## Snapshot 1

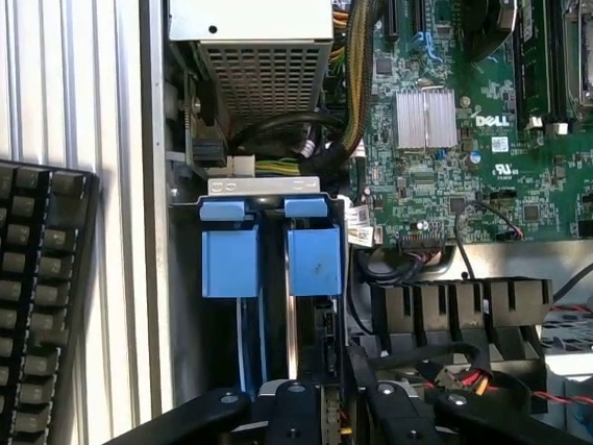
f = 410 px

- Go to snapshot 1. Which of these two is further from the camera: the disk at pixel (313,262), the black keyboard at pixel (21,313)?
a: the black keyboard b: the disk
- a
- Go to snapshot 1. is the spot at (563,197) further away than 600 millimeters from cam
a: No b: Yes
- a
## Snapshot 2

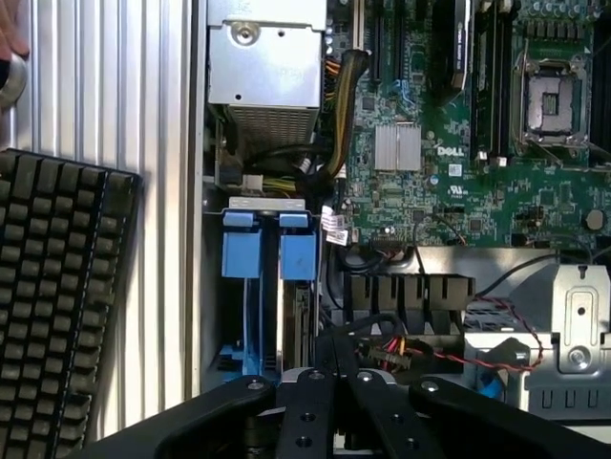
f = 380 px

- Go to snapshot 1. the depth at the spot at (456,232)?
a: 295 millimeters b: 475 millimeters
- a
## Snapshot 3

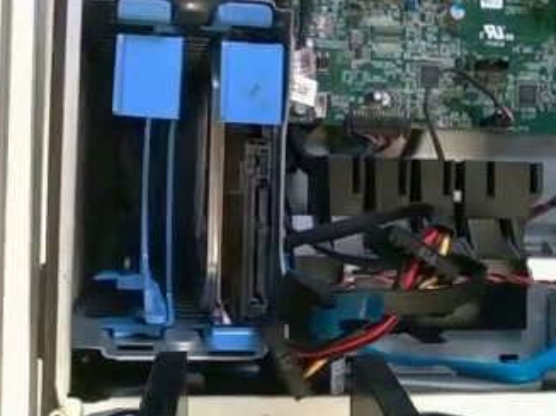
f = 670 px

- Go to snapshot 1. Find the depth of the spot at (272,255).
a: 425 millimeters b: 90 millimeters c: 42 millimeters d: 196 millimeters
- d
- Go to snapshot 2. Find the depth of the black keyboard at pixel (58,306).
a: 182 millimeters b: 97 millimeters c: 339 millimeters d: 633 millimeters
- c
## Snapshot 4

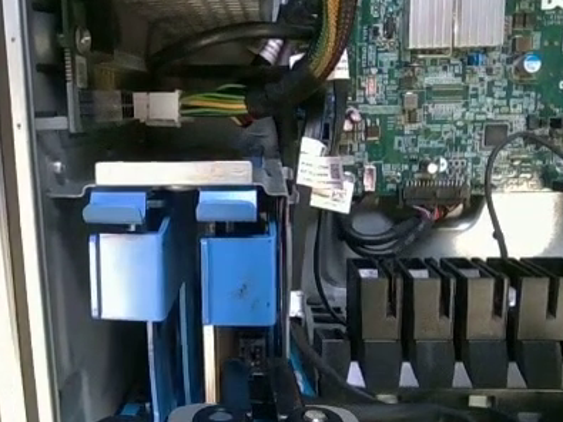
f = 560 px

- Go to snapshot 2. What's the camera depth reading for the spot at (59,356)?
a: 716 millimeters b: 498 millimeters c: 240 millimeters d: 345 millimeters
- d
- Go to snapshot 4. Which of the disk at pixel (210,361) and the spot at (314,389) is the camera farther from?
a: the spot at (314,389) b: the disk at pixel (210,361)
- a
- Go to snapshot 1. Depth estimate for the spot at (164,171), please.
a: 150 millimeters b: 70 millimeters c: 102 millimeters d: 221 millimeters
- a
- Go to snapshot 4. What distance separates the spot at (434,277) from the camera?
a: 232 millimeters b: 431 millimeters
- a
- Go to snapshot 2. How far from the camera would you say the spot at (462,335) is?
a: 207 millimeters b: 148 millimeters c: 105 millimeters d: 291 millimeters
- d
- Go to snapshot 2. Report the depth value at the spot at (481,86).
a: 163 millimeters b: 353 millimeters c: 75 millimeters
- b
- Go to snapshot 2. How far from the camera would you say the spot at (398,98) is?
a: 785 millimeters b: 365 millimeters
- b
